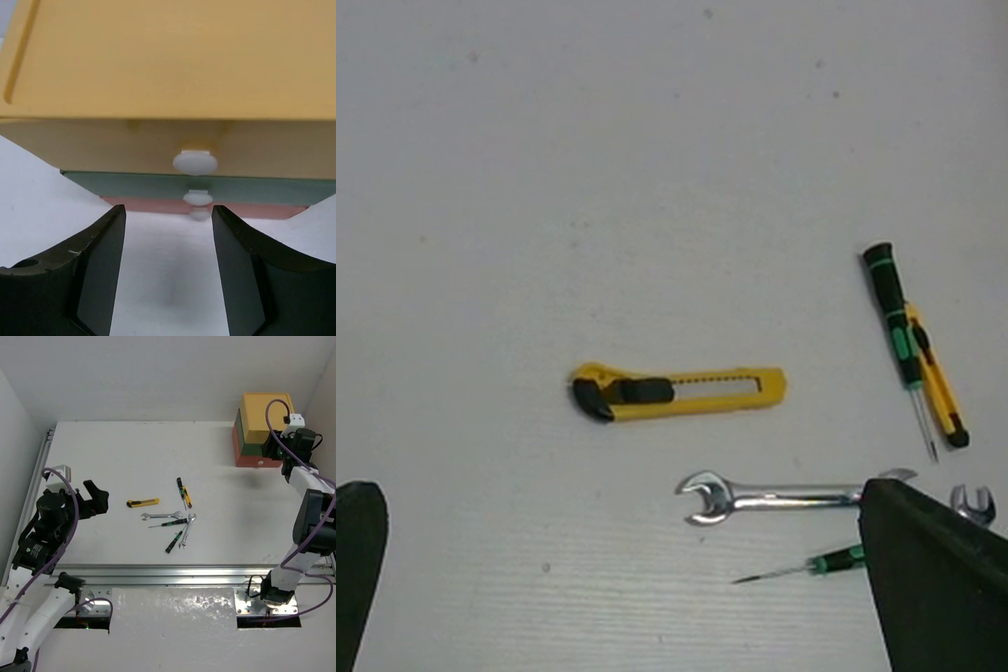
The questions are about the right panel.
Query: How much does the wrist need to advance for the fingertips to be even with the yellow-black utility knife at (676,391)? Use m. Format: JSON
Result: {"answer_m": 0.20}
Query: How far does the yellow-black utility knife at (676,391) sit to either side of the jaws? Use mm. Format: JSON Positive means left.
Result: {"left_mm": -20}
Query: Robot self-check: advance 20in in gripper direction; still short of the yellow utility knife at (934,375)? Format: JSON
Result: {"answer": false}
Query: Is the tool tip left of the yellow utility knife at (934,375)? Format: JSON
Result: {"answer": true}
